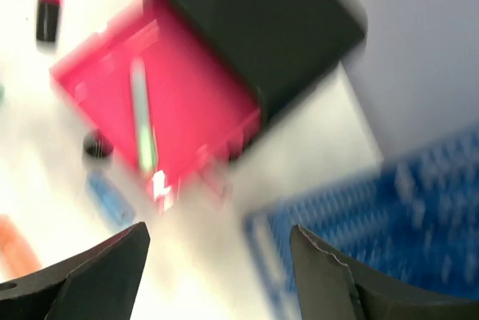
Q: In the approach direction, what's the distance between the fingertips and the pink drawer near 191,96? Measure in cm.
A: 22.4
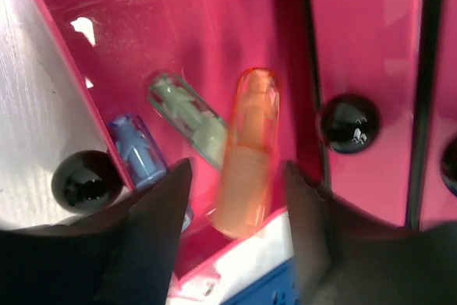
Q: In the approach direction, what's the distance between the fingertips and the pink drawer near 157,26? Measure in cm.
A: 6.1
